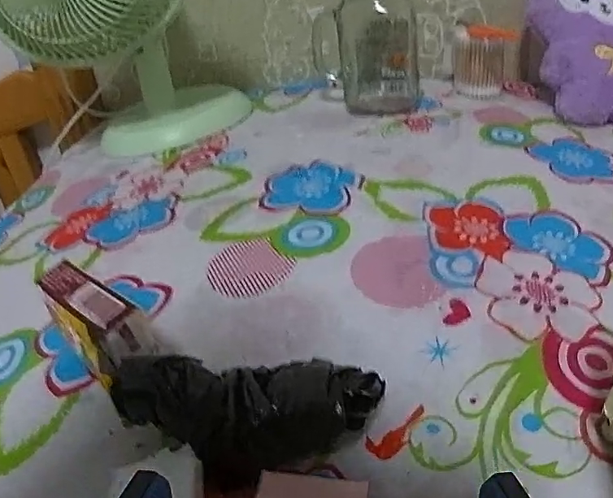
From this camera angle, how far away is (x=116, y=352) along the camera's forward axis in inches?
7.57

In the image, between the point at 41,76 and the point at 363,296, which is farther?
the point at 41,76

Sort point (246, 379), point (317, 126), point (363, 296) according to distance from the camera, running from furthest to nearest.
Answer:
point (317, 126) > point (363, 296) > point (246, 379)

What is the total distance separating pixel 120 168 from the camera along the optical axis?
18.35 inches

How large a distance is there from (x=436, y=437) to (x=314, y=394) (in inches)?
2.15

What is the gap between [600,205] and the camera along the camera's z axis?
0.308m

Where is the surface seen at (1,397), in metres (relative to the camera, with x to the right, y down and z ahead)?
(-0.170, 0.074, 0.231)

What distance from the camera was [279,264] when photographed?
0.290 m

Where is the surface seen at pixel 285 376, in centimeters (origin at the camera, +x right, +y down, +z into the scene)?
(-0.8, 4.7, 18.1)

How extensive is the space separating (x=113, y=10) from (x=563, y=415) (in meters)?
0.429

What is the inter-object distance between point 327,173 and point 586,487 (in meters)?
0.284

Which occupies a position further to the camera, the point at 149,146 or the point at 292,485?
the point at 149,146

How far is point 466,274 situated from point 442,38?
41.1 centimetres

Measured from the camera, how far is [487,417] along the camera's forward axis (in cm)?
18.5

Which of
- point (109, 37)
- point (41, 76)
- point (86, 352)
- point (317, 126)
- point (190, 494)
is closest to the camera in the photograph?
point (190, 494)

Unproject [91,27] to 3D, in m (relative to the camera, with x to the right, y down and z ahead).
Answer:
(-0.183, -0.200, 0.378)

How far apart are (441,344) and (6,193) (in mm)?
751

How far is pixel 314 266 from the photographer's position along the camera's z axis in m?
0.284

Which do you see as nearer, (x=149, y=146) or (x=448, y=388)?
(x=448, y=388)

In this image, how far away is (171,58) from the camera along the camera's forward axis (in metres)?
0.609

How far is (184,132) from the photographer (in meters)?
0.486

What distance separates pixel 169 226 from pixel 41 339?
122mm

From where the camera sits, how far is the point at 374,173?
374 mm
